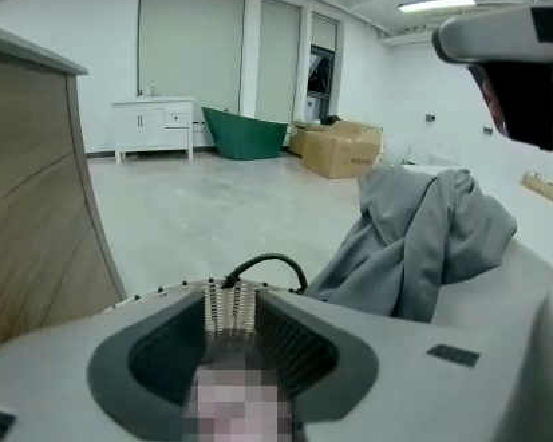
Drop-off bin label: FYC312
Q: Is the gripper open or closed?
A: It looks open.
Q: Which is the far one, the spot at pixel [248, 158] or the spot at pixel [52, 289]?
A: spot at pixel [248, 158]
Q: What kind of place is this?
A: A white-walled room with a pale, shiny floor.
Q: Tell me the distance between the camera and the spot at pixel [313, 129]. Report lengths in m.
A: 2.74
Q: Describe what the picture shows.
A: A dark gripper is over a woven basket with a dark handle, next to a crumpled grey cloth on a pale surface, with a green tub, a white cabinet and cardboard boxes further back in the room.
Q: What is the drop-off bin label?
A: The drop-off bin label is FYC312.
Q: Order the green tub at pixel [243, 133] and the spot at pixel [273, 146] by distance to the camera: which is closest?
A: green tub at pixel [243, 133]
